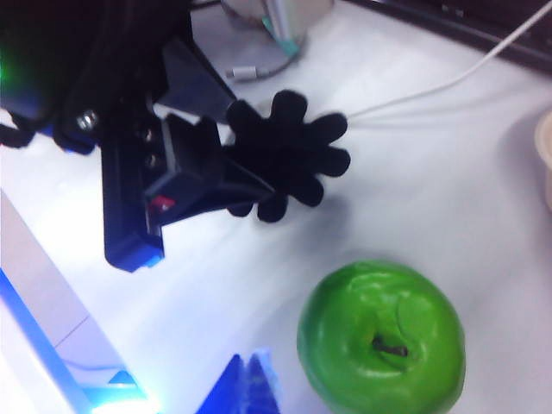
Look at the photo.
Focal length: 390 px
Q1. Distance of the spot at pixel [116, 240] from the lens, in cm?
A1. The spot at pixel [116, 240] sits 12.4 cm from the camera.

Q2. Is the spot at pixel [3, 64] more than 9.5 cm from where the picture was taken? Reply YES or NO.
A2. YES.

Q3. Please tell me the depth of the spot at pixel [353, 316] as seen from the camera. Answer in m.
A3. Measured from the camera, the spot at pixel [353, 316] is 0.180 m away.

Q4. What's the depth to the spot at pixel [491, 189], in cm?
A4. From the lens, the spot at pixel [491, 189] is about 25.2 cm away.

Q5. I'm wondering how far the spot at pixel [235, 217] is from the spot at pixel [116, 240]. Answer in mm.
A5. The distance separating the spot at pixel [116, 240] and the spot at pixel [235, 217] is roughly 155 mm.

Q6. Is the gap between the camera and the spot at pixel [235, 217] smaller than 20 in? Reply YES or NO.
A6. YES.

